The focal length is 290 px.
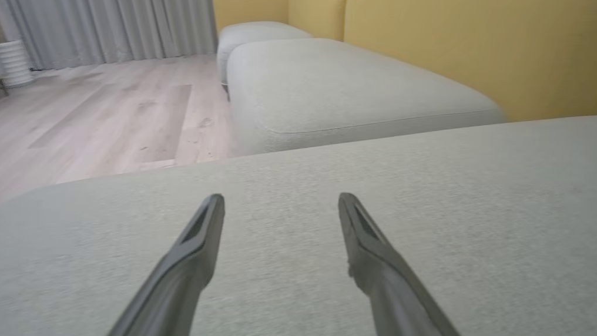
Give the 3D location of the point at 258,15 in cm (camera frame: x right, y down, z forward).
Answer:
(-35.5, -136.1, 259.2)

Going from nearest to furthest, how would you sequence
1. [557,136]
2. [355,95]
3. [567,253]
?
[567,253] → [557,136] → [355,95]

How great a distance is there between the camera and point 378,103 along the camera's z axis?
599mm

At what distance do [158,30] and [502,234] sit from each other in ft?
12.121

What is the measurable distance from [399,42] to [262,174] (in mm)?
958

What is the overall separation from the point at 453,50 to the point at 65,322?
97.2 cm

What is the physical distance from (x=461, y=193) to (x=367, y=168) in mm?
92

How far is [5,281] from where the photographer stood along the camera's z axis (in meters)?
0.198

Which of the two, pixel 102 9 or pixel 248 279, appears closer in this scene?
pixel 248 279

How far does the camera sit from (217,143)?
49.64 inches

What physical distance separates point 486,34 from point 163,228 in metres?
0.835

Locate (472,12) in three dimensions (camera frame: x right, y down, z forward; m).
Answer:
(0.440, -0.395, 0.755)

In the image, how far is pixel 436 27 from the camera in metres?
0.880

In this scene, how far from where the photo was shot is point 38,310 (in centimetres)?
17.5

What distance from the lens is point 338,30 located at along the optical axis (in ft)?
5.193

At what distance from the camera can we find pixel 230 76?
3.820 ft

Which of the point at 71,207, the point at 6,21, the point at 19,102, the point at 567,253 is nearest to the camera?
the point at 567,253

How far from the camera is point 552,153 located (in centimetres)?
34.1

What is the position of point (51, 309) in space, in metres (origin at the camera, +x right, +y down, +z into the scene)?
(-0.168, 0.096, 0.176)

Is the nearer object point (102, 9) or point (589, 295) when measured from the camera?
point (589, 295)

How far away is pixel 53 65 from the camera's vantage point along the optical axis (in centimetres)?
294.8

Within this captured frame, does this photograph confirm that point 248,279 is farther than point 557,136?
No

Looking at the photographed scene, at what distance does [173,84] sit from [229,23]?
90.6 cm
